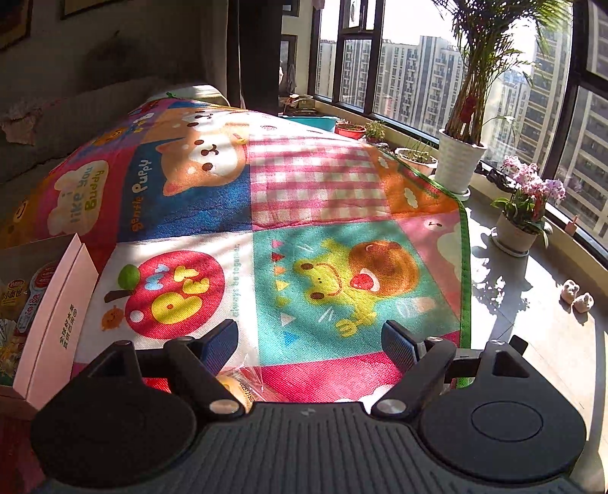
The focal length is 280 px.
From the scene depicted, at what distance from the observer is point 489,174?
1668mm

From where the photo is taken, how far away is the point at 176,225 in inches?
13.93

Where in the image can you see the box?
(53, 315)

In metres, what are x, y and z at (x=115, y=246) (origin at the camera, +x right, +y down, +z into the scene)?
(-0.269, -0.016, 0.331)

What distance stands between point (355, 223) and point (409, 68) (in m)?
2.52

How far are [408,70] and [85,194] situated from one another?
2702 mm

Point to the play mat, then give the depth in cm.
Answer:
(323, 266), 32.4 cm

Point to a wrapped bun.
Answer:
[239,388]

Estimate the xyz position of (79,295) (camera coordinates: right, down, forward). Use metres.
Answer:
(-0.247, 0.040, 0.230)

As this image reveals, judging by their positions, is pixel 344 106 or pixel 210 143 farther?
pixel 344 106

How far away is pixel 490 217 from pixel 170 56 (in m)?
2.14

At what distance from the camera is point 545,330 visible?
0.90m

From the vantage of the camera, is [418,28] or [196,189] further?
[418,28]

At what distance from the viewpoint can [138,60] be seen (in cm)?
96.5

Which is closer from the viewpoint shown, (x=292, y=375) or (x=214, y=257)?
(x=292, y=375)

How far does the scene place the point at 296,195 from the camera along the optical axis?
0.39 m

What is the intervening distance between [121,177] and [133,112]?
35.2 cm

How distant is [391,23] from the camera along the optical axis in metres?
1.97

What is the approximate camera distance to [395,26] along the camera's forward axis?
1.95m

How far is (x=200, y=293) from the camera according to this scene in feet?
0.92
